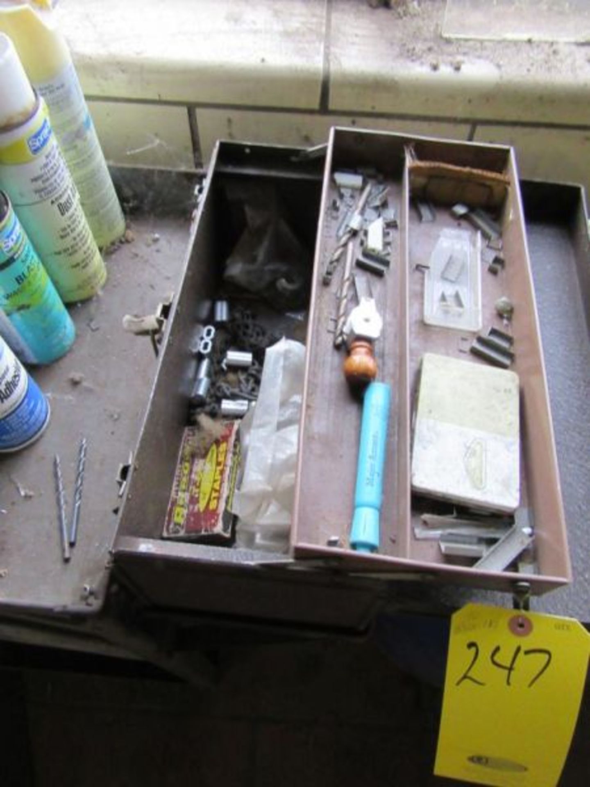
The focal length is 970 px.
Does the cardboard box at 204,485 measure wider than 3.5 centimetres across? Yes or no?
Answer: yes
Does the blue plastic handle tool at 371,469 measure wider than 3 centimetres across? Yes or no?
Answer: no
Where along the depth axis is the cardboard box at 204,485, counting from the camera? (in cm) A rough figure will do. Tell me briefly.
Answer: In this image, the depth of the cardboard box at 204,485 is roughly 75 centimetres.
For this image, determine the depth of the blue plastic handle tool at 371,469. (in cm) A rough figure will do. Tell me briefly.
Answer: Along the camera's viewing axis, the blue plastic handle tool at 371,469 is 66 centimetres out.
